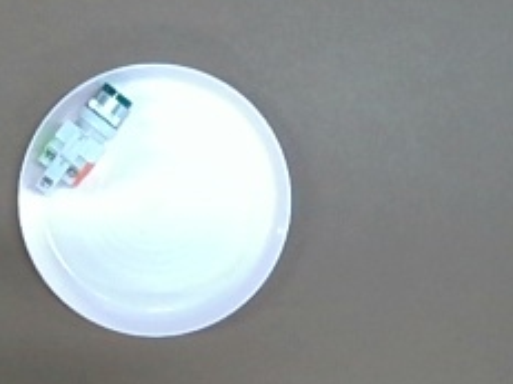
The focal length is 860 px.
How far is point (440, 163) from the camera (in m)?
0.593
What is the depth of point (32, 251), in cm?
58.6
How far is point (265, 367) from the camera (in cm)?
61.2
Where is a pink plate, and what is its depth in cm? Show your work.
Location: (187, 238)
Edges: (18, 200), (292, 200)
Size in pixels = 292 − 18 = 274 px
Actual size ≈ 18.5 cm
Depth = focal length × actual size ÷ size in pixels = 860 × 18.5 ÷ 274 = 58.1 cm
